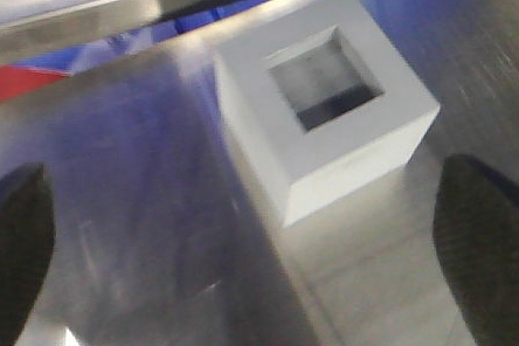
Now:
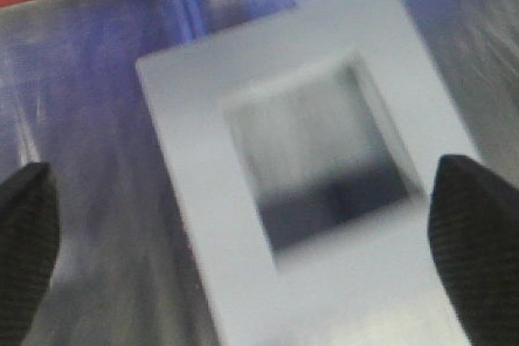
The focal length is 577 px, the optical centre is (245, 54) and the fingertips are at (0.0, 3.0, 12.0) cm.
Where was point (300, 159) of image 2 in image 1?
[313, 91]
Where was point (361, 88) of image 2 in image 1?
[343, 50]
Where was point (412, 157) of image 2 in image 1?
[374, 74]
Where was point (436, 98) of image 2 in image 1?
[384, 43]
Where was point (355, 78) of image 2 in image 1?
[339, 46]
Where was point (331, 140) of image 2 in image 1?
[329, 81]
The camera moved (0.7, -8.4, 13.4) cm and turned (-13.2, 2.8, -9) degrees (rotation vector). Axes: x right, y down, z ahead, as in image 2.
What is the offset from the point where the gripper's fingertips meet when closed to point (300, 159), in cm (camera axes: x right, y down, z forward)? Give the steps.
Match in image 1: (313, 91)
Lens distortion: small
Without the rotation = (313, 91) rotated by (13.2, -2.8, 9) degrees = (289, -34)
Shift in y = -34 - 159 = -193 px
Pixels from centre = -34 - 54 = -88 px
Depth = (focal length * move down - pixels from centre * move ahead) / shift = (577 * (-8.4) - (-88) * 13.4) / (-193) = (-4846.8 - (-1179.2)) / (-193) = -3667.6 / (-193) = 19.0 cm
Right of the camera = (x - centre x) * depth / focal length = (300 - 245) * 19.0 / 577 = 1.8 cm
Down from the camera = (y - centre y) * depth / focal length = (159 - 54) * 19.0 / 577 = 3.5 cm
Offset = (right, down, depth) - fingertips = (1.8, 3.5, 19.0) - (0.0, 3.0, 12.0) = (1.8, 0.5, 7.0) cm
Between the fingers? no
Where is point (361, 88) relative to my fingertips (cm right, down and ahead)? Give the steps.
Match in image 1: (343, 50)
Lens distortion: small
Without the rotation = (343, 50) rotated by (13.2, -2.8, 9) degrees = (326, -71)
Shift in y = -71 - 88 = -159 px
Pixels from centre = -71 - 54 = -125 px
Depth = (focal length * move down - pixels from centre * move ahead) / shift = (577 * (-8.4) - (-125) * 13.4) / (-159) = (-4846.8 - (-1675)) / (-159) = -3171.8 / (-159) = 19.9 cm
Right of the camera = (x - centre x) * depth / focal length = (361 - 245) * 19.9 / 577 = 4.0 cm
Down from the camera = (y - centre y) * depth / focal length = (88 - 54) * 19.9 / 577 = 1.2 cm
Offset = (right, down, depth) - fingertips = (4.0, 1.2, 19.9) - (0.0, 3.0, 12.0) = (4.0, -1.8, 7.9) cm
Between the fingers? no
